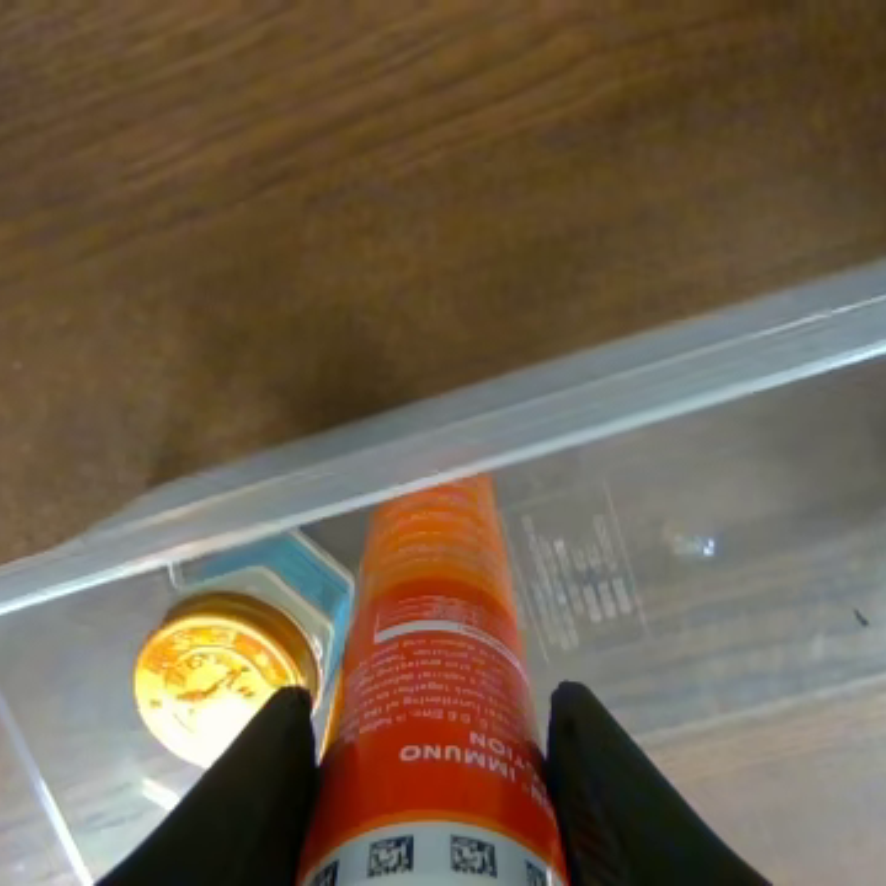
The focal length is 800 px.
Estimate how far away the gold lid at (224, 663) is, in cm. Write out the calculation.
True span ≈ 4.0 cm
Edge pixels: (141, 718), (292, 620)
Span in the image = √((292 - 141)² + (718 - 620)²) = 180 px
Depth = focal length × true span / span in the image = 800 × 4.0 / 180 = 17.8 cm
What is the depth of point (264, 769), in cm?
7.2
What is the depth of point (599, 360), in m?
0.205
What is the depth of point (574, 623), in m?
0.222
